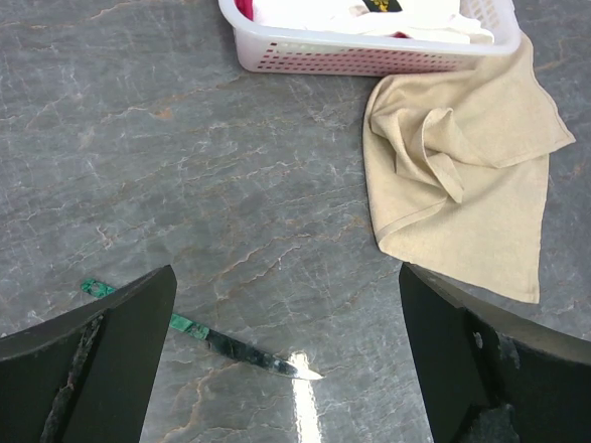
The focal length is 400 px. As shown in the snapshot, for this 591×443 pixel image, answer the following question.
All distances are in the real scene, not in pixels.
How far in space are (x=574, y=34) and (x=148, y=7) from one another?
0.686m

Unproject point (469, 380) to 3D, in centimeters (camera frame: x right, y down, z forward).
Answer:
(4.1, 3.7, 9.2)

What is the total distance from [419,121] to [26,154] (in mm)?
398

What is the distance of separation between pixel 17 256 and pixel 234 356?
0.205 metres

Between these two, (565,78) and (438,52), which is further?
(565,78)

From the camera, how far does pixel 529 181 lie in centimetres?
53.4

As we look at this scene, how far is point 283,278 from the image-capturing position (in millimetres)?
395

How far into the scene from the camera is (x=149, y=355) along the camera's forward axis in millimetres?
122

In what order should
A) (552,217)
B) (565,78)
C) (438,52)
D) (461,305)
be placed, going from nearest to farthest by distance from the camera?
1. (461,305)
2. (438,52)
3. (552,217)
4. (565,78)

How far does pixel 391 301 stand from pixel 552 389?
0.370 m

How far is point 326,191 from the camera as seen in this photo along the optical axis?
0.438m

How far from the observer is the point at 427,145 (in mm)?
482

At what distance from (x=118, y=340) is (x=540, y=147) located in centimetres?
61.9

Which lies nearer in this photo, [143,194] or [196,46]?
[143,194]

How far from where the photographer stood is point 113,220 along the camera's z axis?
0.361 m

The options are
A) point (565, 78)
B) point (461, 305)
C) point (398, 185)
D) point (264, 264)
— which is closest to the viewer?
point (461, 305)

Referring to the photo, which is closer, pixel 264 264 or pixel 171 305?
pixel 171 305

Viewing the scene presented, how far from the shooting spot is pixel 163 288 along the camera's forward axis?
0.135m

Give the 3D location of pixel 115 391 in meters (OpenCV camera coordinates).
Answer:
(-0.046, 0.043, 0.098)

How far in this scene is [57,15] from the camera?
404mm

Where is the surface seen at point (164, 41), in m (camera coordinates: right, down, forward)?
(-0.144, -0.198, 0.432)

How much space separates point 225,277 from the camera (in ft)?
1.238

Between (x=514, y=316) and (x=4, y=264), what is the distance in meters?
0.376
